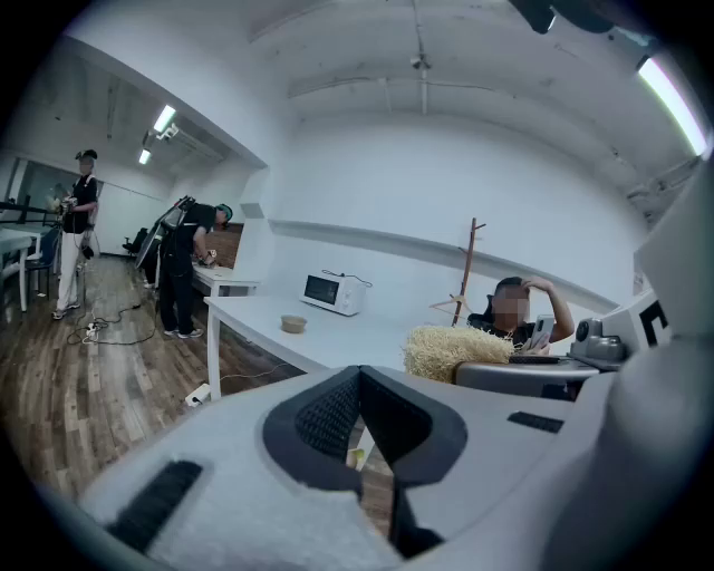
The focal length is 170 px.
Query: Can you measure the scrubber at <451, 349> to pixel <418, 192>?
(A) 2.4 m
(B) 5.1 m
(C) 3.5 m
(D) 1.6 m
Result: (D) 1.6 m
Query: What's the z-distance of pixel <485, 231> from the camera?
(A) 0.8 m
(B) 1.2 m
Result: (B) 1.2 m
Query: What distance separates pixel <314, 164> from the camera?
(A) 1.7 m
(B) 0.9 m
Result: (A) 1.7 m
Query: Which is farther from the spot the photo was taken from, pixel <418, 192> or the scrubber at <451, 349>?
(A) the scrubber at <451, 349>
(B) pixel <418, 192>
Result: (B) pixel <418, 192>
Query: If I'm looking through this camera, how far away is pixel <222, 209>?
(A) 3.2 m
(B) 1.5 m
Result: (B) 1.5 m
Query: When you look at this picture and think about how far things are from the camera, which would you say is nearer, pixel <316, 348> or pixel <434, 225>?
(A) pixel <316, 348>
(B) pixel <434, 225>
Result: (A) pixel <316, 348>
